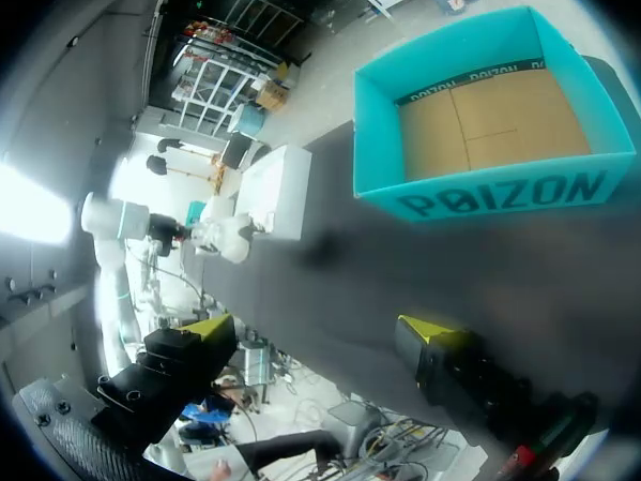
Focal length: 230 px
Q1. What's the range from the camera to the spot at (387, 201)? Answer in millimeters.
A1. Approximately 315 millimeters.

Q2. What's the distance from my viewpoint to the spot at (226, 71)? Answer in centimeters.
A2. Estimated at 242.5 centimeters.

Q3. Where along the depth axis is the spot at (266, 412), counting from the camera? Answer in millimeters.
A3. Close to 2055 millimeters.

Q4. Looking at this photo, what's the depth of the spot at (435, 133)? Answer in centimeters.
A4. The spot at (435, 133) sits about 37.0 centimeters away.

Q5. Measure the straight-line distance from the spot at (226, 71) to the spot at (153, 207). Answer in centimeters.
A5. They're about 288.8 centimeters apart.

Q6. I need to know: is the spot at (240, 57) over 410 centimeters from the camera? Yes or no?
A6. No

